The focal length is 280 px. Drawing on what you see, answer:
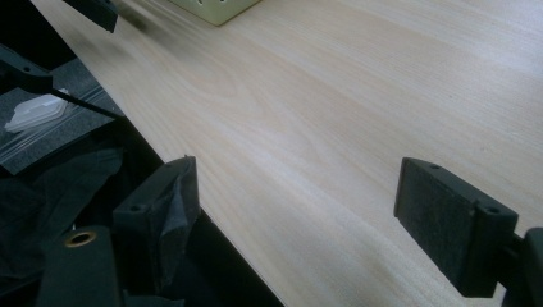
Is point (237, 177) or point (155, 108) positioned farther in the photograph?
point (155, 108)

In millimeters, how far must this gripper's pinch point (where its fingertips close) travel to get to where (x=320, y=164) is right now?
44

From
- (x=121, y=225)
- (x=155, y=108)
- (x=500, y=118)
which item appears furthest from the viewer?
(x=155, y=108)

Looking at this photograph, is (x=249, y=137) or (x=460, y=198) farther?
(x=249, y=137)

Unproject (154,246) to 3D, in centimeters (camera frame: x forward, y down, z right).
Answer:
(6.5, 2.2, -2.7)

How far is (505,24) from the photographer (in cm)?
19.3

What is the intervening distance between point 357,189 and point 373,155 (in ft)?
0.07

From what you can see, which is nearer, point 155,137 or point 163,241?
point 163,241

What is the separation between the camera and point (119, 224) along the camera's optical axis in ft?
0.21

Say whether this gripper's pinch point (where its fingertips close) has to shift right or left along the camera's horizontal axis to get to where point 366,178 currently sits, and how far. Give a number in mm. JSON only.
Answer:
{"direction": "right", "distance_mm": 41}

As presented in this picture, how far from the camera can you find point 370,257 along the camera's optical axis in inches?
4.83

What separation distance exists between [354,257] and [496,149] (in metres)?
0.10

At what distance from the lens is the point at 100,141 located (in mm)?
360

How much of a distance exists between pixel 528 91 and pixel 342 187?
0.412ft

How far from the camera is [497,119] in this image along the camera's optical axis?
15.3 cm

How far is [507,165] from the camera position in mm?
137

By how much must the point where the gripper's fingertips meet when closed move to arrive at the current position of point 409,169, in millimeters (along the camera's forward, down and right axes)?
(-21, -1, 37)

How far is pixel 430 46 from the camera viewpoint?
191 mm

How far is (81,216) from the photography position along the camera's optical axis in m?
0.25

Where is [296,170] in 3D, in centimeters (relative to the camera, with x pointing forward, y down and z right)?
(15.2, 0.9, 1.4)

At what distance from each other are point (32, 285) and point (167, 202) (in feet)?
0.77

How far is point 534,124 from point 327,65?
121 millimetres

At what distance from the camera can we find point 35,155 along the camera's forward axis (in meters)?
1.10

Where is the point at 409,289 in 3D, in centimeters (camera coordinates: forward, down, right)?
(11.4, 5.6, 5.7)

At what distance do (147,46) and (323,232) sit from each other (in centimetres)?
21.3

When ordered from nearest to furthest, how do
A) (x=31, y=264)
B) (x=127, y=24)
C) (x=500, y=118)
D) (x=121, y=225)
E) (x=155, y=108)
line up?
(x=121, y=225) → (x=500, y=118) → (x=155, y=108) → (x=31, y=264) → (x=127, y=24)

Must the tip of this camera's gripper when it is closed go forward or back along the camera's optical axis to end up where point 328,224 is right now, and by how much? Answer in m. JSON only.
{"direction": "forward", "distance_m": 0.021}
